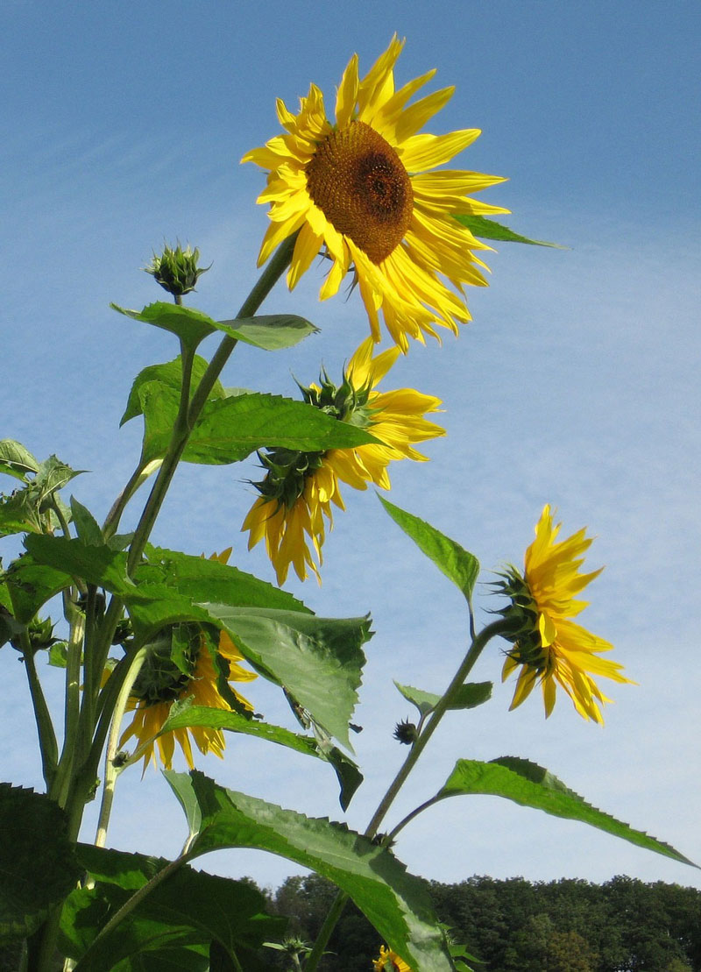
At its longest, the green leaf at (541, 797) measures roughly 18.0 centimetres.
The green leaf at (541, 797) has a depth from the camera of 106.4 centimetres.
